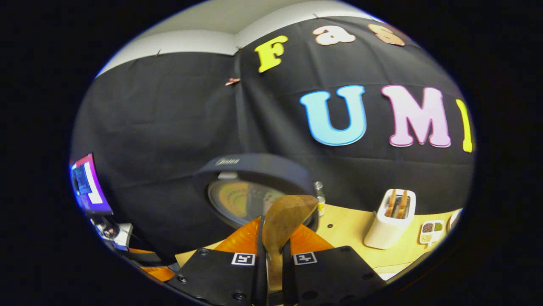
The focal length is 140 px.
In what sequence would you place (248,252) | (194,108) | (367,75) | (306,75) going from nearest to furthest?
1. (248,252)
2. (367,75)
3. (306,75)
4. (194,108)

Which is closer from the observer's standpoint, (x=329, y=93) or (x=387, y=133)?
(x=387, y=133)

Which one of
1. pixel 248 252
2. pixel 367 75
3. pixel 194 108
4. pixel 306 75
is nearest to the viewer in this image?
pixel 248 252

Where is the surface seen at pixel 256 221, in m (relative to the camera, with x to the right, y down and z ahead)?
(-0.016, 0.074, 0.122)

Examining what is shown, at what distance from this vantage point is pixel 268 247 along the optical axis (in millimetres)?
80

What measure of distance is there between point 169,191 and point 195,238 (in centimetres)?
45.9

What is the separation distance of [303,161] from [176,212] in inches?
36.88

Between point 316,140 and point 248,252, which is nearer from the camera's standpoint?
point 248,252

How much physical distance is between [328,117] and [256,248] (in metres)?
0.641

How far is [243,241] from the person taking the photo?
0.084m

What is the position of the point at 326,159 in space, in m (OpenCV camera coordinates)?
(0.268, 0.017, 0.638)

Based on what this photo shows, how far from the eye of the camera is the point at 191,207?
796 mm

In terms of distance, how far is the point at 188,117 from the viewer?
0.816m

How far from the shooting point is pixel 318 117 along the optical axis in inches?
23.82

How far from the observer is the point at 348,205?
620 millimetres

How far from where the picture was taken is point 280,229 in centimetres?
8.2

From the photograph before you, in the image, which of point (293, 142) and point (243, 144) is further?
point (243, 144)

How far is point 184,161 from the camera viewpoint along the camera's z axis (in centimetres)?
83.9

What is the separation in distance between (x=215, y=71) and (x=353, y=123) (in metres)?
1.070

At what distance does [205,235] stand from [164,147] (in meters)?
0.813

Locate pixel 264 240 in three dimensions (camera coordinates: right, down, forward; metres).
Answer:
(-0.006, 0.072, 0.084)

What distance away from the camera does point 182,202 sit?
0.756 m

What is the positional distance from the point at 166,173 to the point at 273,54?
3.636 ft
